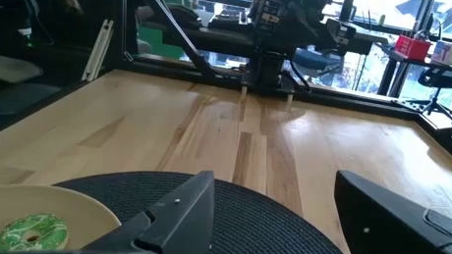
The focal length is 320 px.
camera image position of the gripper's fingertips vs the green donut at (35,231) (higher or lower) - Higher.
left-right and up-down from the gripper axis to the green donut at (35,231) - 18 centimeters left, 11 centimeters down.
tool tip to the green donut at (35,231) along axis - 11 centimeters.
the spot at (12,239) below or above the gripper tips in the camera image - Below.
